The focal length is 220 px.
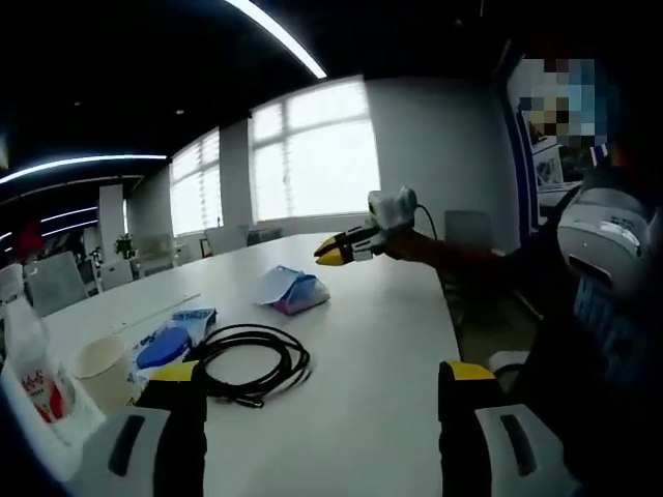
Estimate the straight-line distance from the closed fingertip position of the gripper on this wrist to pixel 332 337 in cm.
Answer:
17.5

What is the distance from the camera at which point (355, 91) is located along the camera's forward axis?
2.075m

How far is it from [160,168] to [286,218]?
3.984 m

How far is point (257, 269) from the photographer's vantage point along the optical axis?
74.4 centimetres

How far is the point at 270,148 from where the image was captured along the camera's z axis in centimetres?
267.6

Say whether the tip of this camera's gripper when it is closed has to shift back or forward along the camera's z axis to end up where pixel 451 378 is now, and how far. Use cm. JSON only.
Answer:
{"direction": "back", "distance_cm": 4.7}

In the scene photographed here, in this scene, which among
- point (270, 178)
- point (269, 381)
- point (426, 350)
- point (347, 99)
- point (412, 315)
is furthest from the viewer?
point (270, 178)

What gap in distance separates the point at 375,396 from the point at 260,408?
0.109 meters

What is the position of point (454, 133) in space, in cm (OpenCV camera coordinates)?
(132.3, -137.8, 173.3)

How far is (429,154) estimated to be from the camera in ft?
6.289

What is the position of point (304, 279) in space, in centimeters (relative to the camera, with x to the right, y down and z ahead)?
(-4.5, 2.8, 39.4)

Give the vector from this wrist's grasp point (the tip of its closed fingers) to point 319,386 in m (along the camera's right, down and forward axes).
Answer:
(-0.007, 0.073, 0.072)

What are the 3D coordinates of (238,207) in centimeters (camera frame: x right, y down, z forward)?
(-133.4, -82.8, 298.5)

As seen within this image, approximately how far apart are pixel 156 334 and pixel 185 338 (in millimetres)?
75

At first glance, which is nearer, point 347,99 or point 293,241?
point 293,241

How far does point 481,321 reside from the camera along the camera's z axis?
1.497 metres

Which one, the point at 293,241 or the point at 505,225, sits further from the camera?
the point at 505,225

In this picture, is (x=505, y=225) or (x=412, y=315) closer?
(x=412, y=315)

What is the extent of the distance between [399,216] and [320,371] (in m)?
0.259

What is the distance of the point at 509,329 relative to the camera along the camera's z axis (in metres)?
1.281

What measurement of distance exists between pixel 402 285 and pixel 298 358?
0.302 metres

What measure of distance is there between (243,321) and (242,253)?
907mm

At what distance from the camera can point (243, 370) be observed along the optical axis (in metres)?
0.221

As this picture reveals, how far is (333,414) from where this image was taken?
15.9cm

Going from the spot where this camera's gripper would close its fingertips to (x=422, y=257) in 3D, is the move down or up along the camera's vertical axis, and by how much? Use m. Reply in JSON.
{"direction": "up", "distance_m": 0.062}

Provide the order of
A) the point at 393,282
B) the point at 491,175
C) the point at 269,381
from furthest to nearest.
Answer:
the point at 491,175 → the point at 393,282 → the point at 269,381

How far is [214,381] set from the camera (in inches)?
6.93
